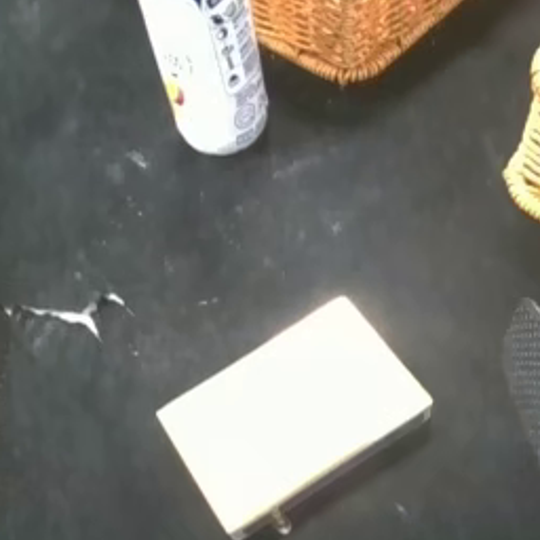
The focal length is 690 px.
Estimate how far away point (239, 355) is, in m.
0.318
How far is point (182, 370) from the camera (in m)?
0.321
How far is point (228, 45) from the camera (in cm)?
31.8
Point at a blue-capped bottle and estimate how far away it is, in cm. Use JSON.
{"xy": [205, 83], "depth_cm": 33.3}
